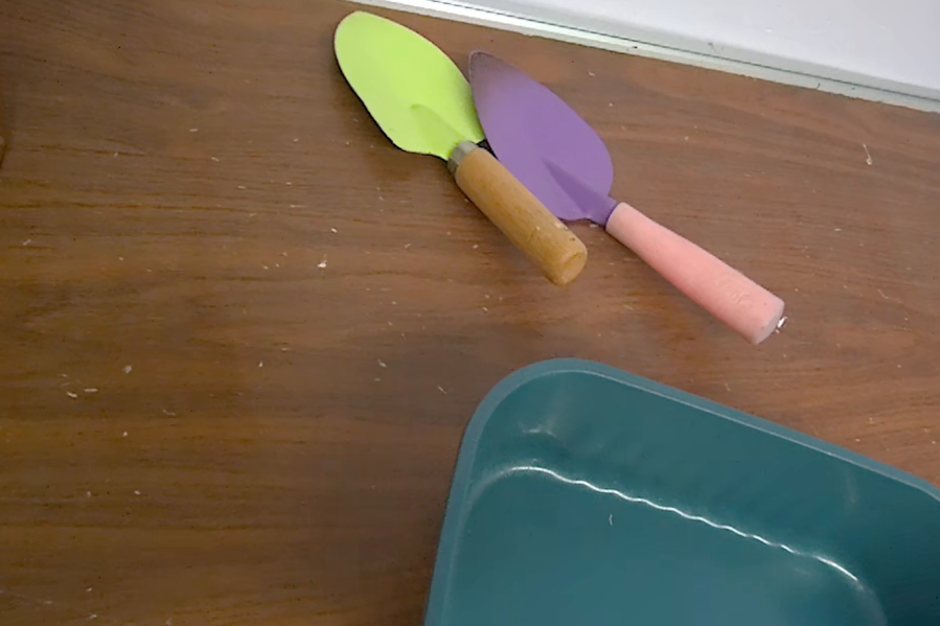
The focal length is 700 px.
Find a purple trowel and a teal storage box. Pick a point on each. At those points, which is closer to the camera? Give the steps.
Purple trowel: at (550, 148), depth ≈ 39.8 cm
Teal storage box: at (704, 588), depth ≈ 31.7 cm
Comparison: 31.7 < 39.8
Closer to the camera: teal storage box
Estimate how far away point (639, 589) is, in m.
0.307
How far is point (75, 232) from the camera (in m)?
0.290
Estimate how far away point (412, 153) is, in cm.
37.0
